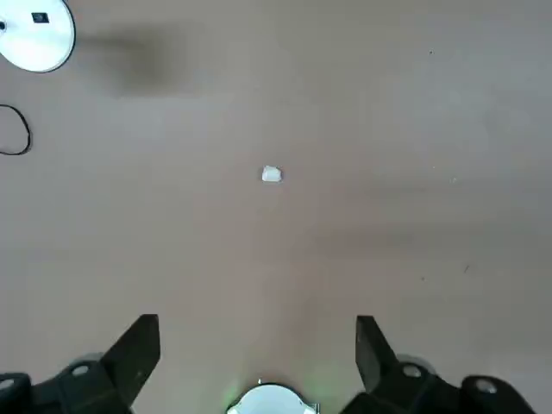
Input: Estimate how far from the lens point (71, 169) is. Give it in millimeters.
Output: Around 621 mm.
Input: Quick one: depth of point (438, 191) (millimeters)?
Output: Around 607 mm.
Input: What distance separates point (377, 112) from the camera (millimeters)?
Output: Around 581 mm.
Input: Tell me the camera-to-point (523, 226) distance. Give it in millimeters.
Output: Around 616 mm.
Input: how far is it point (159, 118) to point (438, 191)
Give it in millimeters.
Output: Around 520 mm.
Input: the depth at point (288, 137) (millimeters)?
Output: Around 595 mm.
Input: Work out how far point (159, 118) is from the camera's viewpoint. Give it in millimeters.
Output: Around 595 mm.
